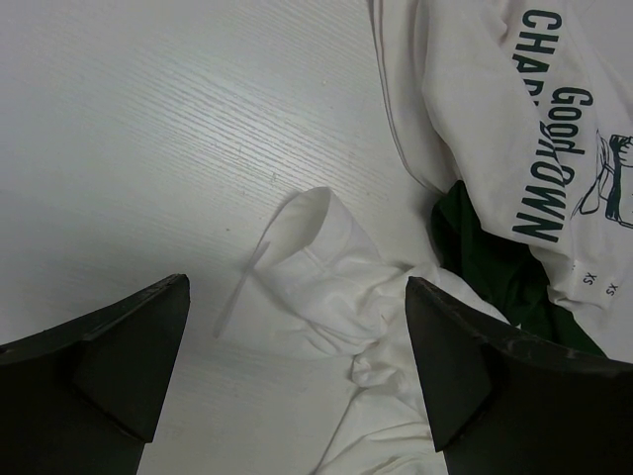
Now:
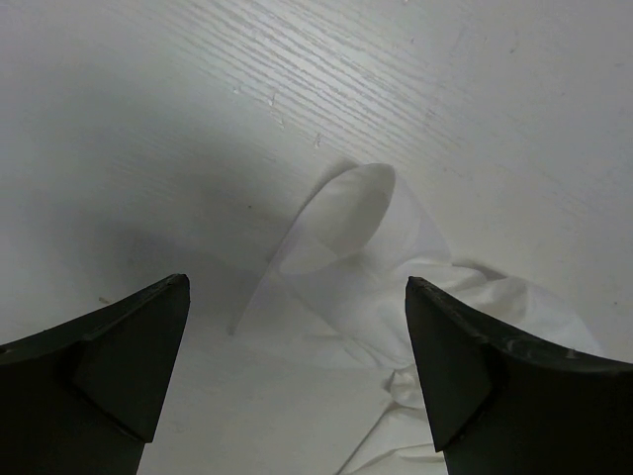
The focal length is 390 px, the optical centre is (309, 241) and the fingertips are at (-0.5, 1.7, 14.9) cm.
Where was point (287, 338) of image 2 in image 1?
[262, 335]
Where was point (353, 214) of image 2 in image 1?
[305, 229]
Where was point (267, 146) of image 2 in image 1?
[237, 184]
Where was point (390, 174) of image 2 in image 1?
[327, 193]
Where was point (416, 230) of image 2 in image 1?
[349, 230]
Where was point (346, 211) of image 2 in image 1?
[300, 227]
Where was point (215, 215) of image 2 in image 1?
[200, 237]
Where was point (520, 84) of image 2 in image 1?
[409, 131]
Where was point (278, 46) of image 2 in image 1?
[241, 115]
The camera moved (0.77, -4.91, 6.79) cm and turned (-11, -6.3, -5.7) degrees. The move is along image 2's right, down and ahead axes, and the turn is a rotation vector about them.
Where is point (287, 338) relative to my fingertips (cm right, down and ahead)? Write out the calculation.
In image 1: (262, 335)
Lens distortion: small
Corrected for the turn = (262, 335) rotated by (11, 6.3, 5.7) degrees = (301, 255)
Parallax in y = 255 - 338 = -83 px
Pixels from centre = 255 - 241 = 14 px
Depth = (focal length × move down - pixels from centre × move ahead) / parallax = (390 × (-4.91) - 14 × 6.79) / (-83) = (-1914.9 - 95.06) / (-83) = -2009.96 / (-83) = 24.2 cm
Right of the camera = (x - centre x) × depth / focal length = (287 - 309) × 24.2 / 390 = -1.4 cm
Down from the camera = (y - centre y) × depth / focal length = (338 - 241) × 24.2 / 390 = 6.0 cm
From the fingertips = (right, down, depth) - fingertips = (-1.4, 6.0, 24.2) - (-0.5, 1.7, 14.9) = (-0.9, 4.3, 9.3) cm
If I closed now, would that point be between the fingertips? no
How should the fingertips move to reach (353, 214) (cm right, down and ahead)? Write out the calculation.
In image 1: (305, 229)
Lens distortion: small
Corrected for the turn = (305, 229) rotated by (11, 6.3, 5.7) degrees = (354, 154)
Parallax in y = 154 - 214 = -60 px
Pixels from centre = 154 - 241 = -87 px
Depth = (focal length × move down - pixels from centre × move ahead) / parallax = (390 × (-4.91) - (-87) × 6.79) / (-60) = (-1914.9 - (-590.73)) / (-60) = -1324.17 / (-60) = 22.1 cm
Right of the camera = (x - centre x) × depth / focal length = (353 - 309) × 22.1 / 390 = 2.5 cm
Down from the camera = (y - centre y) × depth / focal length = (214 - 241) × 22.1 / 390 = -1.5 cm
From the fingertips = (right, down, depth) - fingertips = (2.5, -1.5, 22.1) - (-0.5, 1.7, 14.9) = (3.0, -3.2, 7.2) cm
If I closed now, would that point be between the fingertips? no
